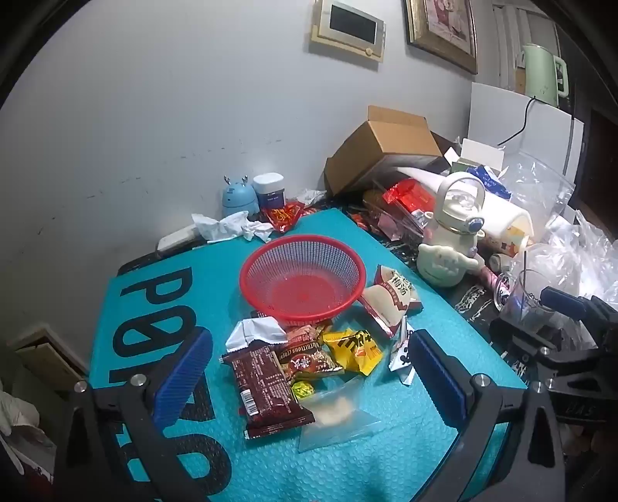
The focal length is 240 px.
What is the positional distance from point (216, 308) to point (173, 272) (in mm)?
151

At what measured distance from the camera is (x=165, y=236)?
0.52 metres

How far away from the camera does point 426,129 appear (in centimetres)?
51.2

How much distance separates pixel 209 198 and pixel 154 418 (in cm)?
55.4

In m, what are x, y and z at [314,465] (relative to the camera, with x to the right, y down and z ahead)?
(0.007, 0.214, 0.180)

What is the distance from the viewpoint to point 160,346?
0.30 meters

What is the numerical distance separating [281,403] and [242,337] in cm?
8.9

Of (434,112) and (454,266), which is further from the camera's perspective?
(434,112)

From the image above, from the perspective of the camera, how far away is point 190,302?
1.215 ft

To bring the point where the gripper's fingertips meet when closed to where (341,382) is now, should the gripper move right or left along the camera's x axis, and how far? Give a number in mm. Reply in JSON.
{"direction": "right", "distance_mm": 41}

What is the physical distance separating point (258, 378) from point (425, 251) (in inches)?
11.53

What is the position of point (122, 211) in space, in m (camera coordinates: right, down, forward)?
(-0.440, -0.118, 0.428)

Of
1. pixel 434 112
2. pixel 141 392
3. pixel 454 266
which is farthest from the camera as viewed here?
pixel 434 112

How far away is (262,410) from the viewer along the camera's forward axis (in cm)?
18.5

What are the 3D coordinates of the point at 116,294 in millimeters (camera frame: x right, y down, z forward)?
(-404, 70, 377)

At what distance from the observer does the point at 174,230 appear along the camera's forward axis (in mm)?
525

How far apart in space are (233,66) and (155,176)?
0.31m

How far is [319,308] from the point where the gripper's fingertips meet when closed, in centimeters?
22.5

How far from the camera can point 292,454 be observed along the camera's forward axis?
192 mm

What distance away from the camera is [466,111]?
2.491 feet

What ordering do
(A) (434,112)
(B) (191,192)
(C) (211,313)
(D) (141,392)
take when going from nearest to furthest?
(D) (141,392), (C) (211,313), (B) (191,192), (A) (434,112)

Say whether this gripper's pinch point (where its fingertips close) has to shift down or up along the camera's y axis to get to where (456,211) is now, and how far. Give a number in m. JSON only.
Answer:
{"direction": "up", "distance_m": 0.108}

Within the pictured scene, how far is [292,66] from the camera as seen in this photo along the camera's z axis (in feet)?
1.41

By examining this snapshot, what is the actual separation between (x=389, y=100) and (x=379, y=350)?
0.71 m

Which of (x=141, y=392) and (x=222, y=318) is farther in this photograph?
(x=222, y=318)

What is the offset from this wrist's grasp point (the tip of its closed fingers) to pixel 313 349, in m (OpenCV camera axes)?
(0.006, 0.062, 0.118)

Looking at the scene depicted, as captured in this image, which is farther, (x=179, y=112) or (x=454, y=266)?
(x=179, y=112)
